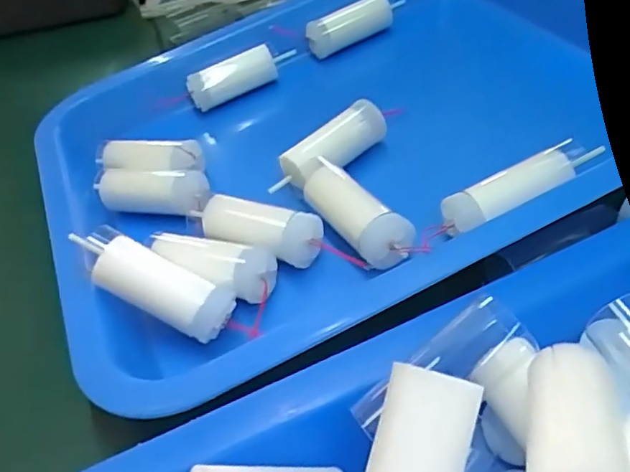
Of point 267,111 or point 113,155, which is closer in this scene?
point 113,155

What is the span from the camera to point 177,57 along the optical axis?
0.33 m

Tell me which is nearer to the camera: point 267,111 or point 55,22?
point 267,111

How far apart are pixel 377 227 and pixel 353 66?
0.557ft

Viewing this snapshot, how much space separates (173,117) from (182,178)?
93 millimetres

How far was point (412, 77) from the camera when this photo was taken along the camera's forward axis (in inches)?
14.33

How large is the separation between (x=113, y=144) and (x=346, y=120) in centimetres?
11.8

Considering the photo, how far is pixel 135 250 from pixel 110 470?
0.08 m

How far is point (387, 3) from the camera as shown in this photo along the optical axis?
341 millimetres

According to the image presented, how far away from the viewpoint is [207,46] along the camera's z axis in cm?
32.9

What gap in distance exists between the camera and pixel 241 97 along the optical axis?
328 millimetres

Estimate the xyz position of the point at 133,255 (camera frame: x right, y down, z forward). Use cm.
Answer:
(-6.5, 0.7, 20.4)

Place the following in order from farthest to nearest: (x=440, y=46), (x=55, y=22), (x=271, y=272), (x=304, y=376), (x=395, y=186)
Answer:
1. (x=55, y=22)
2. (x=440, y=46)
3. (x=395, y=186)
4. (x=271, y=272)
5. (x=304, y=376)

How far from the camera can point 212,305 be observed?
0.20 meters

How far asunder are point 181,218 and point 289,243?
67mm

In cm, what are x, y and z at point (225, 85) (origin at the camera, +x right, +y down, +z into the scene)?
(-5.0, -8.3, 31.8)

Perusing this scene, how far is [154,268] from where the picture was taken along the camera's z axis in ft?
0.67

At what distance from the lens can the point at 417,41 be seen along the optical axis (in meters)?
0.36

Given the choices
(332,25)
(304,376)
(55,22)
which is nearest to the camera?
(304,376)

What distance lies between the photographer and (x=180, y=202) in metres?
0.26

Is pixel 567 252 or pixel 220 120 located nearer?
pixel 567 252

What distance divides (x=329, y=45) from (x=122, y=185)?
0.480 ft

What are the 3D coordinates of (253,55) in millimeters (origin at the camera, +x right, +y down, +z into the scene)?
(-34, -101, 319)
